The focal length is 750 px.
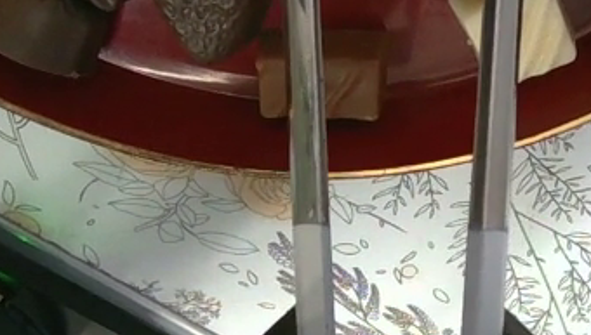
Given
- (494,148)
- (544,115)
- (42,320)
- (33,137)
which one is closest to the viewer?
(494,148)

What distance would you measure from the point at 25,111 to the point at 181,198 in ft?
0.201

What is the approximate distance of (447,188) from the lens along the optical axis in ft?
0.779

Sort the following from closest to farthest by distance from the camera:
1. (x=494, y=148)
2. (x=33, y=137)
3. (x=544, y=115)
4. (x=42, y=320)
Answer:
(x=494, y=148)
(x=544, y=115)
(x=33, y=137)
(x=42, y=320)

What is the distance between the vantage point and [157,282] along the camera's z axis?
0.899ft

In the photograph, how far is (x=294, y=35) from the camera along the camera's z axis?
0.111 meters

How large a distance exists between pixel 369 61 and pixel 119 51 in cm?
7.2

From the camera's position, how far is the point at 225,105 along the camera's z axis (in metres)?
0.218

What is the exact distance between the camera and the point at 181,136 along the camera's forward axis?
21.1cm

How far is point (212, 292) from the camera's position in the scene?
27.4 centimetres

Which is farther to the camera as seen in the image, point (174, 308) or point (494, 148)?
point (174, 308)

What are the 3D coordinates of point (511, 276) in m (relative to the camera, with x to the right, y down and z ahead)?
(0.076, 0.038, 0.256)

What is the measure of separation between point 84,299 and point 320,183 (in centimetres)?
19.0

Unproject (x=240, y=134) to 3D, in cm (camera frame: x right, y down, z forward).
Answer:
(-1.4, -0.9, 21.2)

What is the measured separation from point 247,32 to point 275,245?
0.282ft

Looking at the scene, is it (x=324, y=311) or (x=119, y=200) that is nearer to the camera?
(x=324, y=311)

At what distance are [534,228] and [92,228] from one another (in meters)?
0.148

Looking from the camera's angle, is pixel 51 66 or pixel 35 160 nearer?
pixel 51 66

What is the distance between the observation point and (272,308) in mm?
276

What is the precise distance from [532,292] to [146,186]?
13.7 cm

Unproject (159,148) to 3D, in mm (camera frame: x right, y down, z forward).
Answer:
(-35, -5, 209)

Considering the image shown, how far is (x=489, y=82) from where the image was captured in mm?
108

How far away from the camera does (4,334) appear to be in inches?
10.05
